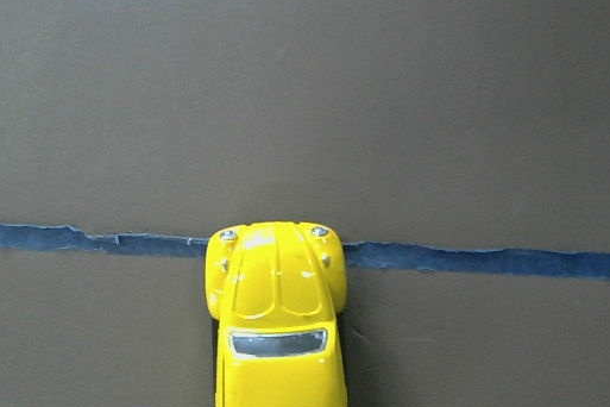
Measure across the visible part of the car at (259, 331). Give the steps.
True size ≈ 3.9 cm
Opposite edges: (214, 333), (337, 330)
Size in pixels = sqrt((337 - 214)^2 + (333 - 330)^2) = 123 px
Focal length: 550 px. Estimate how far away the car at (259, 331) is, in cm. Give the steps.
Distance from the camera = focal length * true size / size in pixels = 550 * 3.9 / 123 = 17.4 cm
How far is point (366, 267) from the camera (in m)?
0.205
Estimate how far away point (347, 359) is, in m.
0.199
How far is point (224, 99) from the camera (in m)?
0.215
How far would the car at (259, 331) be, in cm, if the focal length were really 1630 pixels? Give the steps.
Distance from the camera = focal length * true size / size in pixels = 1630 * 3.9 / 123 = 51.7 cm
